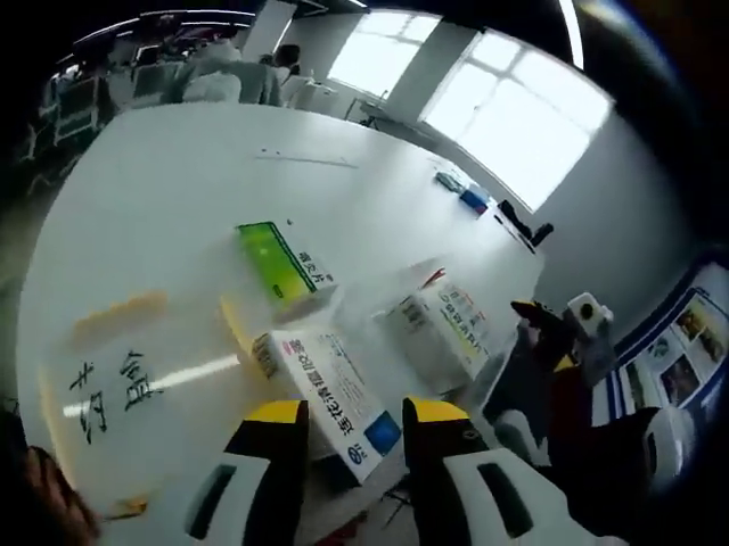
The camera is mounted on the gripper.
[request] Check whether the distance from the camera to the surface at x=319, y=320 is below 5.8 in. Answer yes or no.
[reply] no
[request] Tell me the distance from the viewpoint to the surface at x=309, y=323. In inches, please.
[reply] Its depth is about 8.3 in.
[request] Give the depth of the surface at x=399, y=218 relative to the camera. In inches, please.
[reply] Roughly 17.5 in.
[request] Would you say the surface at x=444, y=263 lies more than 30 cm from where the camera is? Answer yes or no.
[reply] yes
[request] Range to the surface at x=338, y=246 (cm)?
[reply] Around 30.5 cm.
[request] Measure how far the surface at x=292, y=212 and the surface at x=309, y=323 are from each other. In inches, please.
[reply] Somewhere around 6.8 in.
